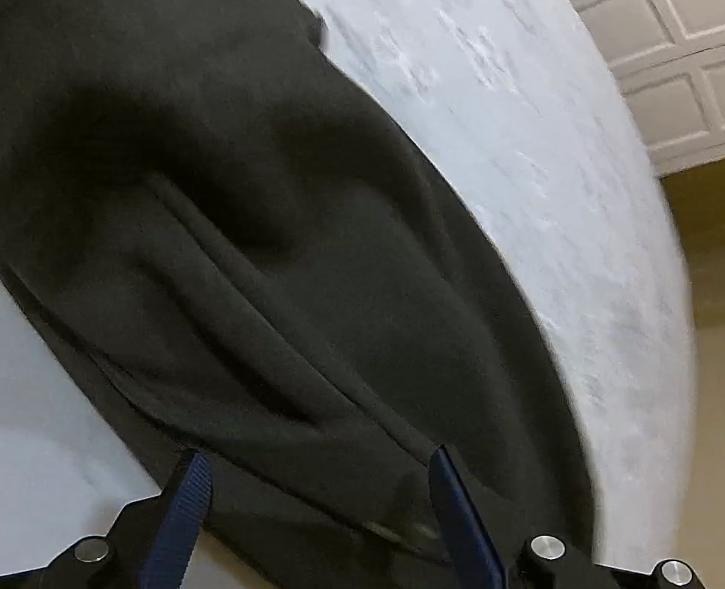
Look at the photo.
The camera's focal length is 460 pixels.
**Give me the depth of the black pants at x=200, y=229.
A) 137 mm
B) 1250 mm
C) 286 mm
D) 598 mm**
A

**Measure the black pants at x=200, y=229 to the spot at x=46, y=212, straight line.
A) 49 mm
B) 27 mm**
A

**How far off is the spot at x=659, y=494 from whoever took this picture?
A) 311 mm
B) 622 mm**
B

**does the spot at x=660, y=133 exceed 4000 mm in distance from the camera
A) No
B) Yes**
A

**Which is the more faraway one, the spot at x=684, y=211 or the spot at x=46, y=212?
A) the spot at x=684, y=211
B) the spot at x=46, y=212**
A

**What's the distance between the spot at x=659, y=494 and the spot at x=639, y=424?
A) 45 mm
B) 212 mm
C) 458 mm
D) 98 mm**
B

